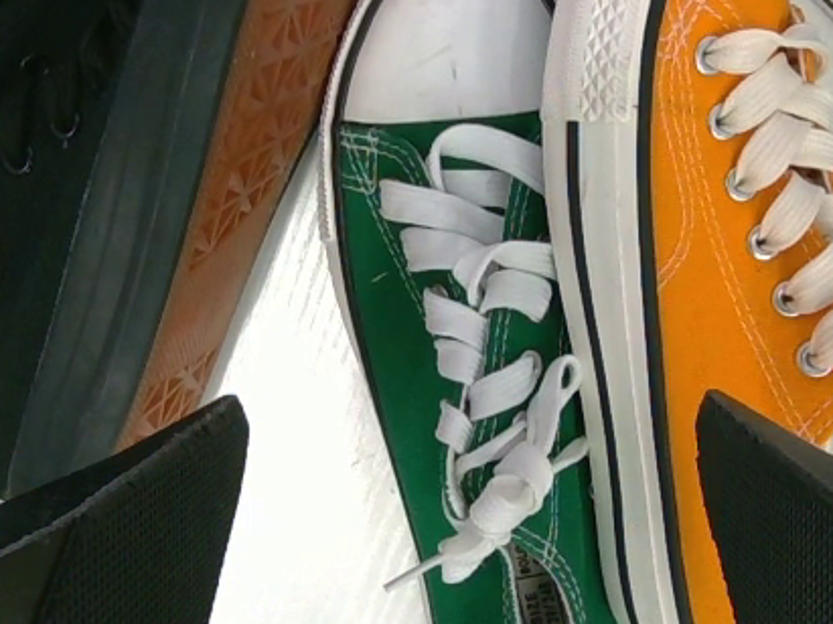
Query: If I slice the image with a vertical cut through the gripper, which piece, right or left, would contain the orange shoe at (x=712, y=262)?
Result: Right
Query: Suppose the orange shoe at (x=712, y=262) and the green shoe at (x=432, y=165) swapped spots. In the image, which side of the orange shoe at (x=712, y=262) would the green shoe at (x=432, y=165) then be on: right or left?
Result: Right
